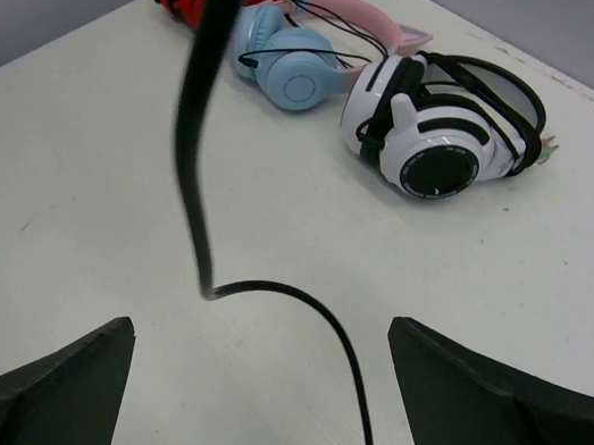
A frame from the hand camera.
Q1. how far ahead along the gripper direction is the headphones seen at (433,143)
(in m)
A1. about 0.228 m

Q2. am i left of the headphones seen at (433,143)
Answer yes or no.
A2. yes

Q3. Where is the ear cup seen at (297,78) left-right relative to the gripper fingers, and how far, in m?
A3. right by 0.037 m

